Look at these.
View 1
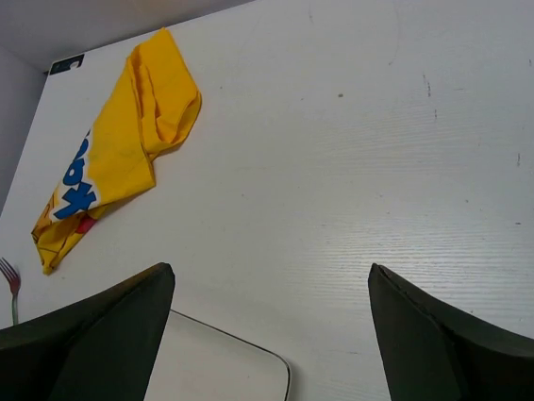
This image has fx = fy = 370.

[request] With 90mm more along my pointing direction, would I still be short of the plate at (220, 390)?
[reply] no
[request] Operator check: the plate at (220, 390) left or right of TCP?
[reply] left
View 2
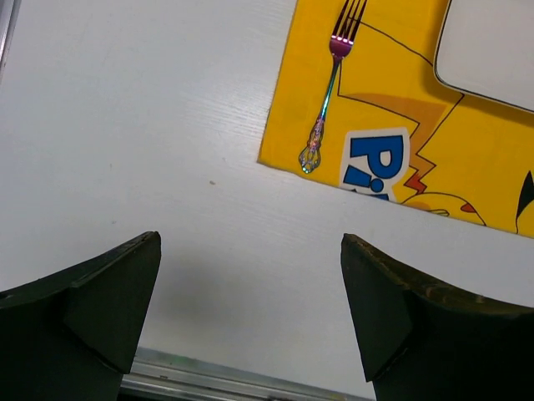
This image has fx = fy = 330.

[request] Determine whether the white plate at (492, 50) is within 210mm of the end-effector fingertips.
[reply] no
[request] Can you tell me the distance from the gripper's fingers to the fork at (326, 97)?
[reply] ~281mm
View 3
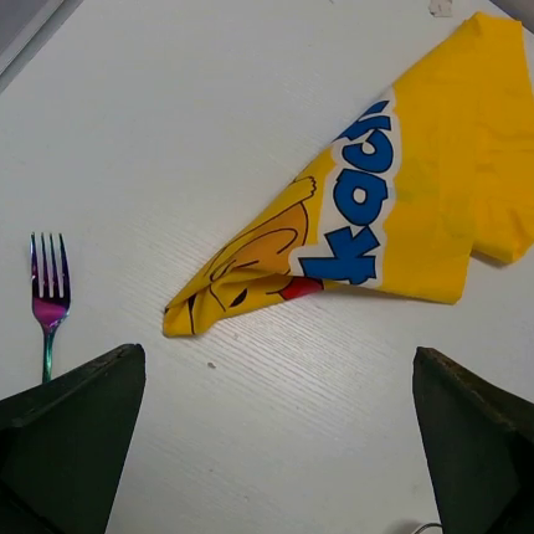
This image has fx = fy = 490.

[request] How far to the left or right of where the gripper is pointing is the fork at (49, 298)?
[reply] 176mm to the left
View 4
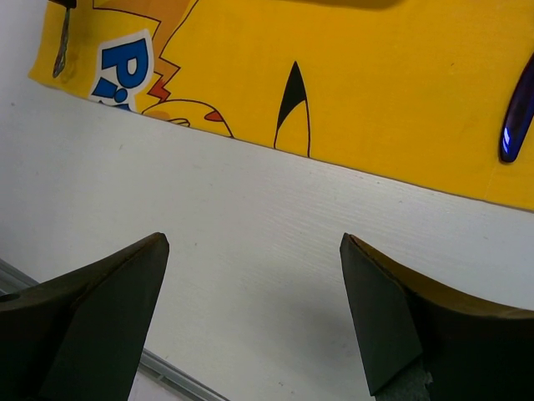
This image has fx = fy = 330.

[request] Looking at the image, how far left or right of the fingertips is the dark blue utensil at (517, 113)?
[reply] 187mm to the right
